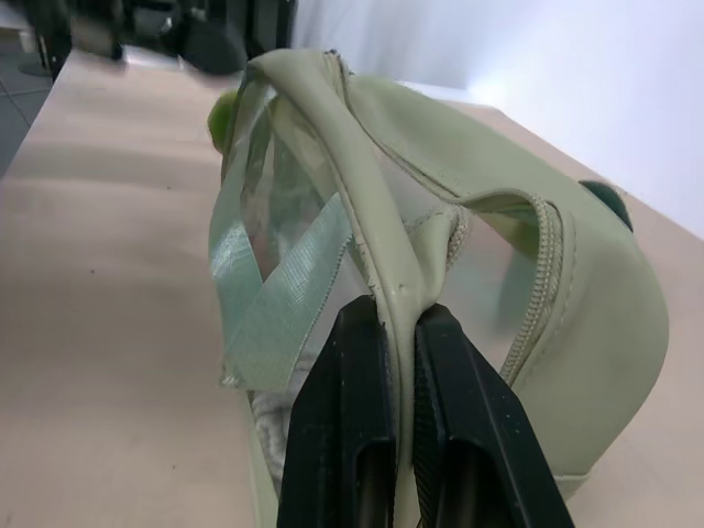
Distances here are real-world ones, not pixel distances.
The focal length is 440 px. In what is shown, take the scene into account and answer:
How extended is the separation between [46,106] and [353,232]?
505 mm

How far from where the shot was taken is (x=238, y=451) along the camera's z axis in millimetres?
200

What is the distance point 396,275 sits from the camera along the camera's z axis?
82 mm

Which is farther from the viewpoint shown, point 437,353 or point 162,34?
point 162,34

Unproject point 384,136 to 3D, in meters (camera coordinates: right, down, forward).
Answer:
(0.013, -0.043, 0.148)

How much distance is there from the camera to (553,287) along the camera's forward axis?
0.09 m

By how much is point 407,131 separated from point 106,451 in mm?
186

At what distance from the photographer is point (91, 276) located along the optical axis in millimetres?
274

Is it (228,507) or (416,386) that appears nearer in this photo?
(416,386)

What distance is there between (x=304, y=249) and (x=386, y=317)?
4.2 centimetres

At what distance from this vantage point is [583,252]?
0.09 metres

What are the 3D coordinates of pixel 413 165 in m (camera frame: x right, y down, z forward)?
(0.021, -0.031, 0.138)

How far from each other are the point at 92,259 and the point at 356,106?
22.4 centimetres

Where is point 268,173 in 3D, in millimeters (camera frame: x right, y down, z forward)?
(-33, -39, 186)

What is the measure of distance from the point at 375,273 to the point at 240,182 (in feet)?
0.48

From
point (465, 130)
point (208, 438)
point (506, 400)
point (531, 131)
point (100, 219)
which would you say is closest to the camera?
point (506, 400)

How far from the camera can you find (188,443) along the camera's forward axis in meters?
0.20

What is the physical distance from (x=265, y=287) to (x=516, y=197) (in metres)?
0.07

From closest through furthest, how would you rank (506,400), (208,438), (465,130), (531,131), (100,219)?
(506,400) → (465,130) → (208,438) → (100,219) → (531,131)

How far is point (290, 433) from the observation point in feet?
0.21

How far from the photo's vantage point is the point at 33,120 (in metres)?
0.42

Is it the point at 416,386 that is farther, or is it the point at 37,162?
the point at 37,162

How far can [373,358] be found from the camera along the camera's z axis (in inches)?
2.70
